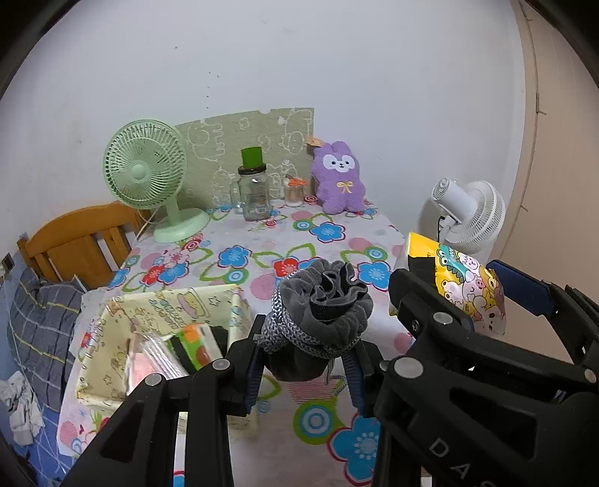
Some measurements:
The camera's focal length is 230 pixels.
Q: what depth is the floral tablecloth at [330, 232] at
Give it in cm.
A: 52.7 cm
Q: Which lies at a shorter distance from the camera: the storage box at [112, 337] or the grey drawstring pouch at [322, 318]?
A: the grey drawstring pouch
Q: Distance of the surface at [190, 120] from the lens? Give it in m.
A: 0.512 m
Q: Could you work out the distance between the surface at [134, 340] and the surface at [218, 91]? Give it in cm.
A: 62.7 cm
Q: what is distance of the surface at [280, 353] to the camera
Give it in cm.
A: 8.9 cm
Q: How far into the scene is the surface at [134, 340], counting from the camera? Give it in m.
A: 0.242 m
